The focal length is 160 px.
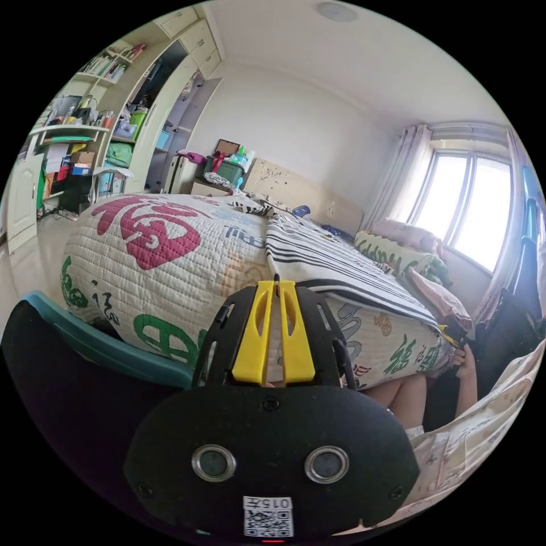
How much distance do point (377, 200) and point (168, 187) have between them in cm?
404.2

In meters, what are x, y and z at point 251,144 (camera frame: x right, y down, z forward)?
(-0.481, -2.630, 2.436)

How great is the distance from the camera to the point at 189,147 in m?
2.222

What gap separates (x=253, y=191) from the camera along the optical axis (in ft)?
9.132

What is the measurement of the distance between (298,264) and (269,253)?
0.222 ft

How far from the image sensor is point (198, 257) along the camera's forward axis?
297 mm

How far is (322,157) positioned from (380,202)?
1498 mm

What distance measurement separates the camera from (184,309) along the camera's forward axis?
0.263 metres

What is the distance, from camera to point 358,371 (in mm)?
422

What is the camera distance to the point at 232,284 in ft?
1.022

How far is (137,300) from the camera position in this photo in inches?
9.13

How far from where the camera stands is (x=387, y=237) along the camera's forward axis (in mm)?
1823

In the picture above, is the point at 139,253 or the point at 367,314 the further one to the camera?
the point at 367,314

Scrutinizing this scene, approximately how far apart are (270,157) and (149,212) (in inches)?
127.53

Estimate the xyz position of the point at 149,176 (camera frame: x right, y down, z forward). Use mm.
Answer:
(-2589, -2111, 2229)

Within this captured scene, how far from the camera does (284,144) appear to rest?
2501 millimetres

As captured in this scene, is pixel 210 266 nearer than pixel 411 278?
Yes

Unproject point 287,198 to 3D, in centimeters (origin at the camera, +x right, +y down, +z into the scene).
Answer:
(22.3, -161.3, 294.5)

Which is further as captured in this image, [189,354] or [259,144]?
[259,144]

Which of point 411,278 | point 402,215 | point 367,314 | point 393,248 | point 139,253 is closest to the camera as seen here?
point 139,253

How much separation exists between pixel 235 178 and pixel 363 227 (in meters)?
2.736

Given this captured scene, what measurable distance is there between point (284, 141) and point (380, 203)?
2276 mm

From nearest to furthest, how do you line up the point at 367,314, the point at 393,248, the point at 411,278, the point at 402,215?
the point at 367,314
the point at 411,278
the point at 393,248
the point at 402,215
